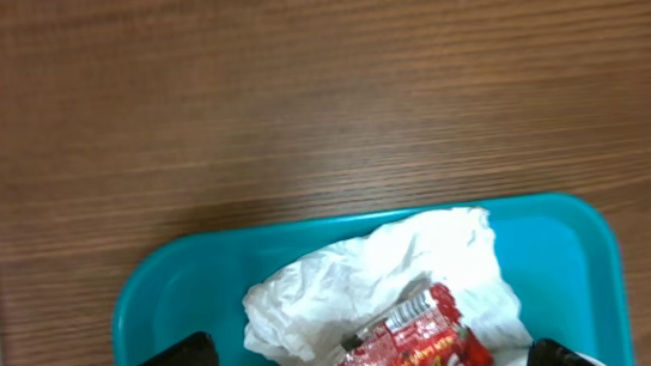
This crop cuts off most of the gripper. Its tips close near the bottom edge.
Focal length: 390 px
**Question:** Is the teal tray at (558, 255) positioned less than 0.1 meters from the arm's fingertips?
Options: No | Yes
**Answer:** No

**Question:** In the gripper's frame of reference, is the red sauce packet up or down from the jaws' axis, and how much?
Options: up 0.091 meters | down 0.091 meters
**Answer:** down 0.091 meters

**Question:** Along the gripper's pointing direction, would the red sauce packet lie beyond a 0.05 meters advance?
Options: No | Yes
**Answer:** Yes

**Question:** How far is the red sauce packet laterally from where the fingertips are?
Options: left 0.021 meters | right 0.021 meters
**Answer:** right 0.021 meters

